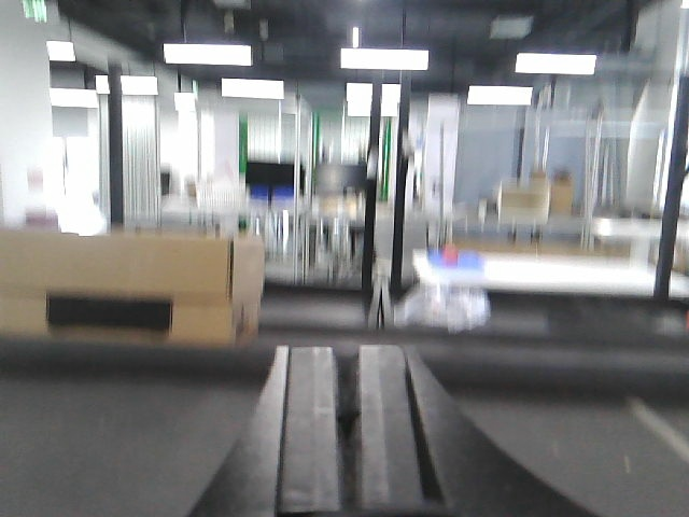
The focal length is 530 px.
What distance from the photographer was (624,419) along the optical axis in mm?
897

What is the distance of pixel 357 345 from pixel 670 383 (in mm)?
578

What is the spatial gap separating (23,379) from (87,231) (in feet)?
0.988

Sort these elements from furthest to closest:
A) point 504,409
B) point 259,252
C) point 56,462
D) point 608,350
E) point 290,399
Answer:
point 259,252
point 608,350
point 504,409
point 56,462
point 290,399

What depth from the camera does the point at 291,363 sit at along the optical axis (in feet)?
0.327

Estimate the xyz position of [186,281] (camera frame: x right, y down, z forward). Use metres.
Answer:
(-0.305, 0.079, 1.051)

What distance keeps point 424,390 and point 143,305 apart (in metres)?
1.056

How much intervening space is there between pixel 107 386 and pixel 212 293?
0.249m

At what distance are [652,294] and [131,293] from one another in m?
1.613

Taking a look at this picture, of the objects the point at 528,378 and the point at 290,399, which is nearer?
the point at 290,399

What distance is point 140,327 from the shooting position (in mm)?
1067

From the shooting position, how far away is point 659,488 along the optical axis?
717 mm

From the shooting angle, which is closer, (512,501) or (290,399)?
(512,501)

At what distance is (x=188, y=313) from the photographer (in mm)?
1058

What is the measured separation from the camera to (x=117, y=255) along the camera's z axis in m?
1.054

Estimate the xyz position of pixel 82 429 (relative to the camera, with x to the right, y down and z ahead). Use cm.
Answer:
(-40.6, 29.3, 84.5)

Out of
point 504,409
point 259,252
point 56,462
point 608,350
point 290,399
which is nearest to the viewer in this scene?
point 290,399

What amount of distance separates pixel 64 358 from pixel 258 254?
1.412ft

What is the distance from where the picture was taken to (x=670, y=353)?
3.304 ft

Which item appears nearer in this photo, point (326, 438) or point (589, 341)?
point (326, 438)

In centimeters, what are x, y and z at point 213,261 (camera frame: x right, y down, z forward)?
(-25.0, 3.8, 104.2)

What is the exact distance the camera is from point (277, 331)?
114.7cm

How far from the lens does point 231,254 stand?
1043 millimetres
